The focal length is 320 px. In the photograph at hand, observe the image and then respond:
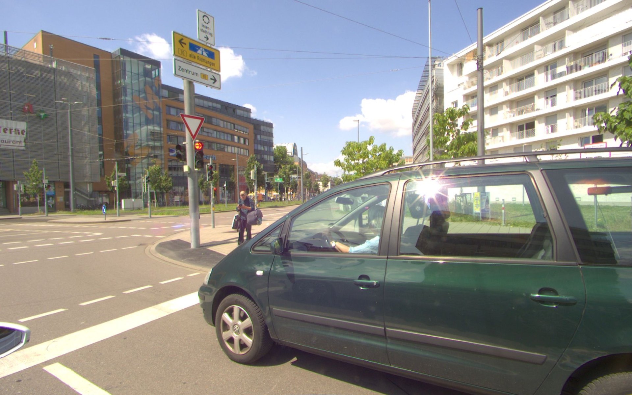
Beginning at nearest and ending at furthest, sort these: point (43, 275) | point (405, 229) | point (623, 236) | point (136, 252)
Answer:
point (405, 229) → point (623, 236) → point (43, 275) → point (136, 252)

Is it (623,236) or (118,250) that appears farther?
(118,250)

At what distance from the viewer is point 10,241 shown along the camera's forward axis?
11731mm

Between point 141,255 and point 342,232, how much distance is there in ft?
24.3

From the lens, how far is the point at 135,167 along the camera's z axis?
65539 mm

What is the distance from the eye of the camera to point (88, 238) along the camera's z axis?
42.2 ft

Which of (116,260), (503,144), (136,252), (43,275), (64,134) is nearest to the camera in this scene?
(43,275)

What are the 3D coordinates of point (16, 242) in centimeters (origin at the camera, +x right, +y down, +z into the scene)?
(-1085, 134, 1170)

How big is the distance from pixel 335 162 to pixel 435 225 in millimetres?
23551

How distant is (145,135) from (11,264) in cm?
6730

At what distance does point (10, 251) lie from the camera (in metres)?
9.61

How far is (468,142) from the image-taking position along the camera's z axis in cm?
1675

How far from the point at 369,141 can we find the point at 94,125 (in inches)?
2102

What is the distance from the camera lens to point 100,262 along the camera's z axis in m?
8.15

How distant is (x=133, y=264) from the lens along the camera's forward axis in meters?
7.91

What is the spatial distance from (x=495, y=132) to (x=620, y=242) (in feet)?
153

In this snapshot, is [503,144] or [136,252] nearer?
[136,252]

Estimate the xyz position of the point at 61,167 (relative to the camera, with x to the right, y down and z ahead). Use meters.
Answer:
(-41.22, -5.67, 52.14)

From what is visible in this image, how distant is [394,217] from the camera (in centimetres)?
230

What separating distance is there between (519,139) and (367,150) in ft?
81.2

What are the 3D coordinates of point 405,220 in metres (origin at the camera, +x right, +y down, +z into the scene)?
(0.62, 0.11, 2.27)

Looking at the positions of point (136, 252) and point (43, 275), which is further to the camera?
point (136, 252)

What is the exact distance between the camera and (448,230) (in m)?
2.03
